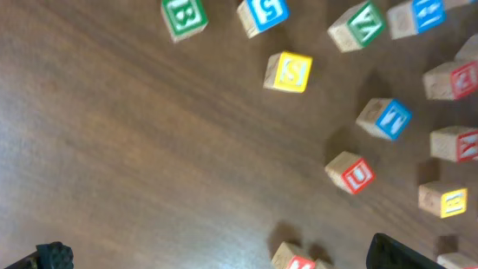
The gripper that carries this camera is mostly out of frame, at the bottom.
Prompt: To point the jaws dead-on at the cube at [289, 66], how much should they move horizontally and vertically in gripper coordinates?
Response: right 2.8 in; up 1.3 in

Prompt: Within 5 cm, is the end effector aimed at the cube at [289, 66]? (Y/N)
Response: N

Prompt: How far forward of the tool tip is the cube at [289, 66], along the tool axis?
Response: 7.5 in

